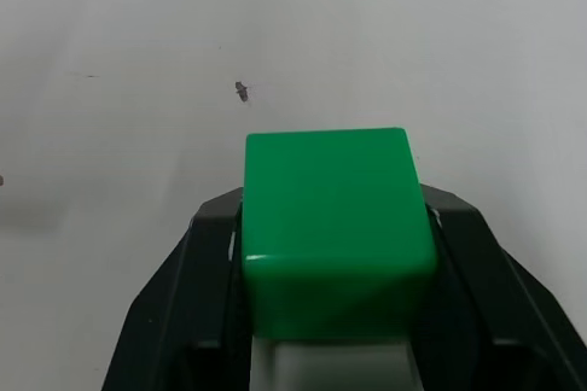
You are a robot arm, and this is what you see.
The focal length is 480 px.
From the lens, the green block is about 7 cm away.
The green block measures 3 cm across.
